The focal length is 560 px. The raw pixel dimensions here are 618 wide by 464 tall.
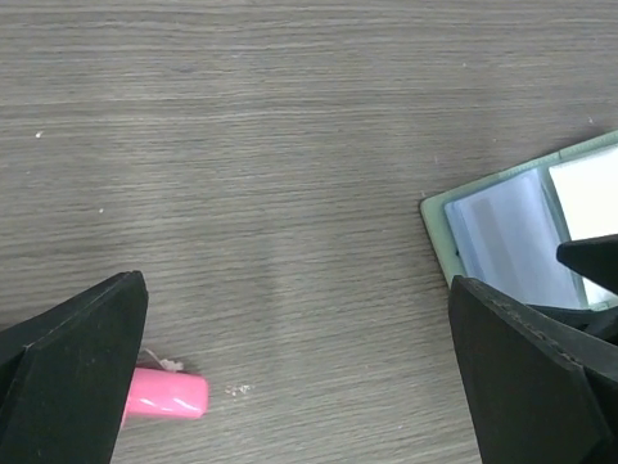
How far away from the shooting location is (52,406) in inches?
3.78

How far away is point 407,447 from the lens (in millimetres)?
308

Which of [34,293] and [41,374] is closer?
[41,374]

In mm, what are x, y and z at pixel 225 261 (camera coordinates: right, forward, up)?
(-42, 283, -15)

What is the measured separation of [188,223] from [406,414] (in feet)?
0.521

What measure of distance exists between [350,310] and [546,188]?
0.145m

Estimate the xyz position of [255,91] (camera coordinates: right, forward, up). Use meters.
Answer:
(-0.029, 0.293, 0.074)

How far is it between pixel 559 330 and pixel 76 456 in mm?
95

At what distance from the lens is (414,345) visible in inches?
12.31

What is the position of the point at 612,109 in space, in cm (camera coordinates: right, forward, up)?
(20.2, 36.8, 8.2)

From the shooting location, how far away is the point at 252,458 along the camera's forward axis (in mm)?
281

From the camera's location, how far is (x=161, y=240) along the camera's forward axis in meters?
0.273

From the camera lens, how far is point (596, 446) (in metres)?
0.077

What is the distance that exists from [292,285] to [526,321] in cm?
19.2

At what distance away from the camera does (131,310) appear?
140 mm

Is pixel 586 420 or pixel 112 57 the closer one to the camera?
pixel 586 420

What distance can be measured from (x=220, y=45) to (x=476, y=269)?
0.187 metres

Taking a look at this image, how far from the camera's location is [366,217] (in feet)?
1.010

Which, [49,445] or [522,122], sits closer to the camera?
[49,445]

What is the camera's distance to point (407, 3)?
32.5 centimetres

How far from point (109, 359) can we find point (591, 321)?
7.17 inches

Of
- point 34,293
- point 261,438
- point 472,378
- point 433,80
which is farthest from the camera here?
point 433,80

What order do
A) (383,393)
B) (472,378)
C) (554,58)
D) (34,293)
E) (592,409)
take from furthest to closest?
(554,58), (383,393), (34,293), (472,378), (592,409)
